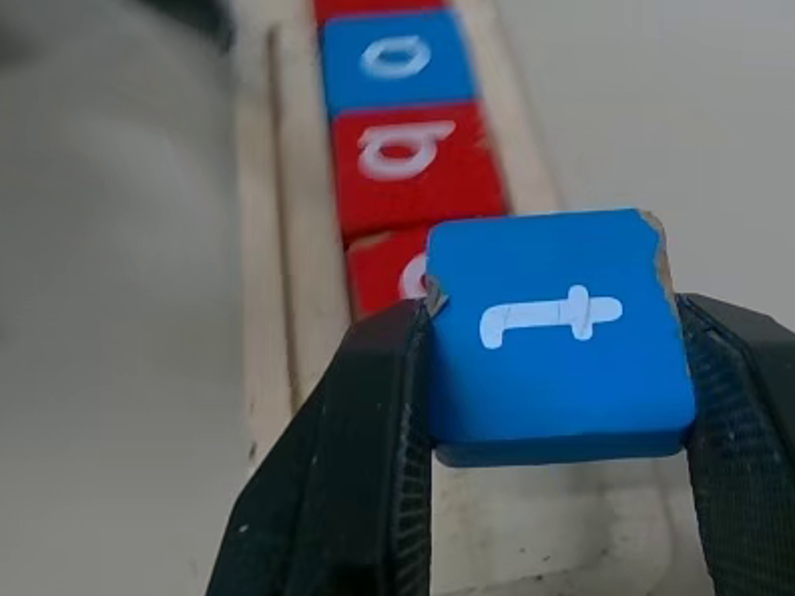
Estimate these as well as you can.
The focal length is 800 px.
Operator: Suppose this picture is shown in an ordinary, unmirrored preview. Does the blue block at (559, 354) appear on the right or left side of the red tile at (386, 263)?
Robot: right
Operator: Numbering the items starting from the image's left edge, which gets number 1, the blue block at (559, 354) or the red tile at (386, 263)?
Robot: the red tile
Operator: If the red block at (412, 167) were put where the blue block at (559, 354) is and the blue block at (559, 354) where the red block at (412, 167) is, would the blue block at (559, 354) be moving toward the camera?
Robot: no
